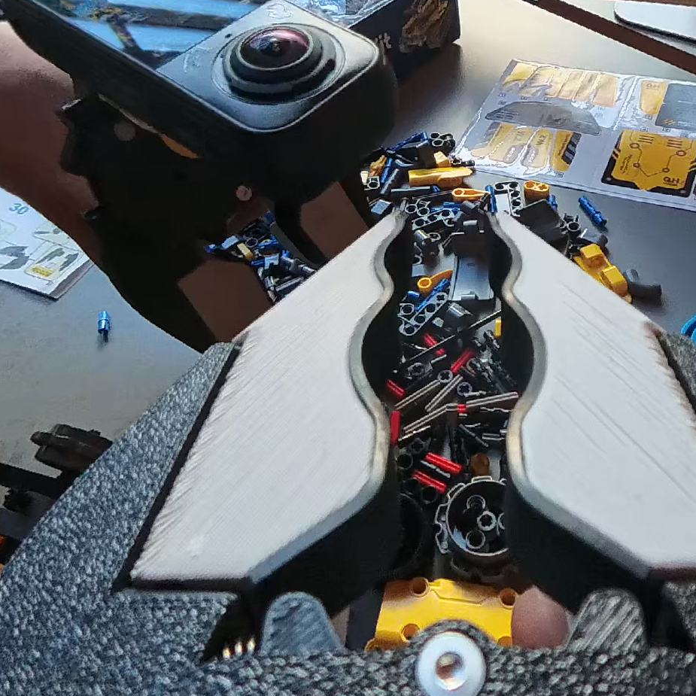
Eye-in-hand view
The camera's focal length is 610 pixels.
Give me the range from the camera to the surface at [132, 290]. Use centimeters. 21.2
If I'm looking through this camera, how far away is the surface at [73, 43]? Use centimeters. 15.3
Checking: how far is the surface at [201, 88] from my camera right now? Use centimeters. 12.9
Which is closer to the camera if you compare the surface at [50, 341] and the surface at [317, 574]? surface at [317, 574]
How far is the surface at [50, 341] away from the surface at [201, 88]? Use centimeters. 27.2
